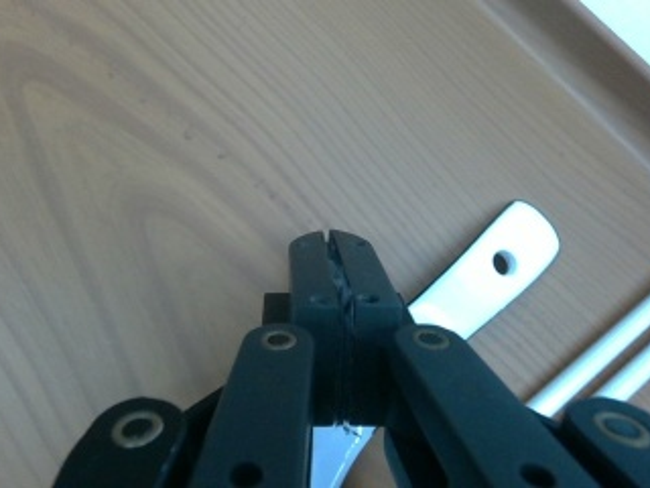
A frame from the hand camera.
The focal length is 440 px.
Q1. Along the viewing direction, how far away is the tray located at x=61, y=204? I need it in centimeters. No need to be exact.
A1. 12

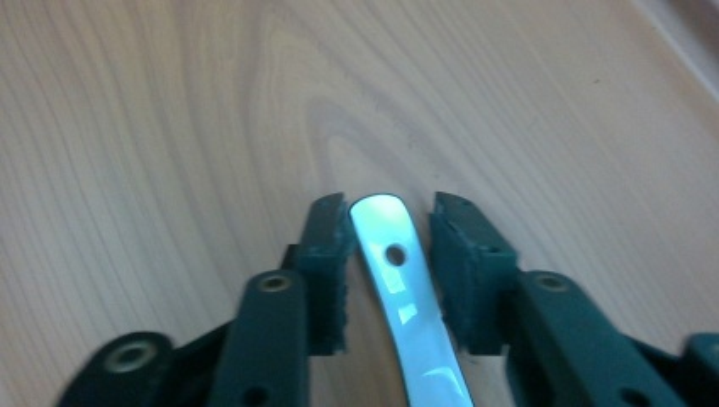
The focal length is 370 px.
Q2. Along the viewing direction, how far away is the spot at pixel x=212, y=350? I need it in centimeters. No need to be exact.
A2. 6

